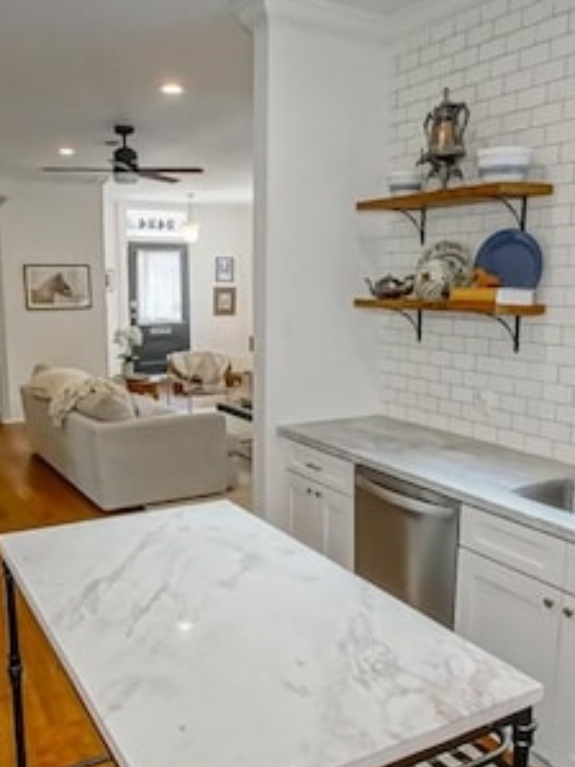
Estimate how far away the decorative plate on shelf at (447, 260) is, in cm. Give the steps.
Endpoints: (415, 265), (472, 265)
Physical span ≈ 24.9 cm
Apparent span = 472 - 415 = 57 px
Focal length ≈ 750 px
Depth = focal length × physical span / apparent span = 750 × 24.9 / 57 = 327.6 cm
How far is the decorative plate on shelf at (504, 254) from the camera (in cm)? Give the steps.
Endpoints: (473, 260), (544, 260)
Physical span ≈ 28.1 cm
Apparent span = 544 - 473 = 71 px
Depth = focal length × physical span / apparent span = 750 × 28.1 / 71 = 296.8 cm
